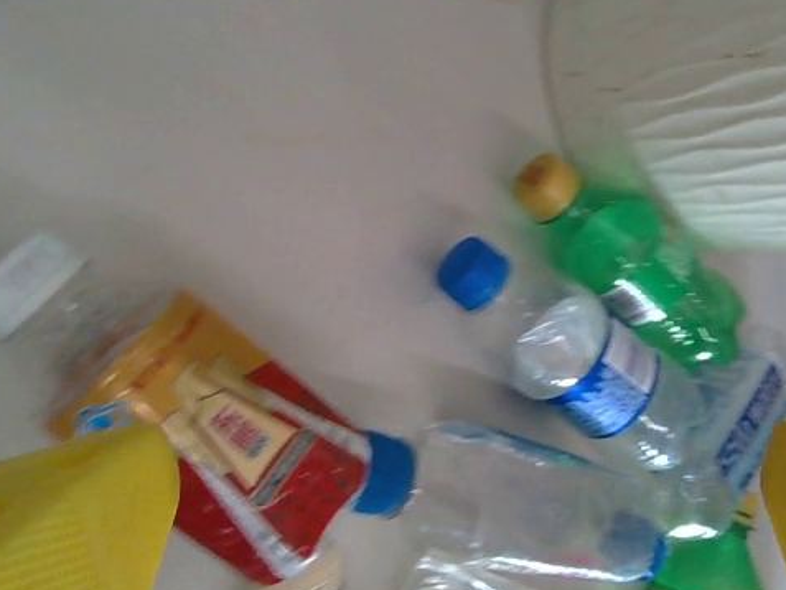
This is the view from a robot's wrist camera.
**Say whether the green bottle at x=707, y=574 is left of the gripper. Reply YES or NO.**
NO

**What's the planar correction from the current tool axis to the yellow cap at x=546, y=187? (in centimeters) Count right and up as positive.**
(3.8, -4.7)

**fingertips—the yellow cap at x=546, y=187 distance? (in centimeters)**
21.8

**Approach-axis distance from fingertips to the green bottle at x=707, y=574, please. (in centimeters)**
16.4

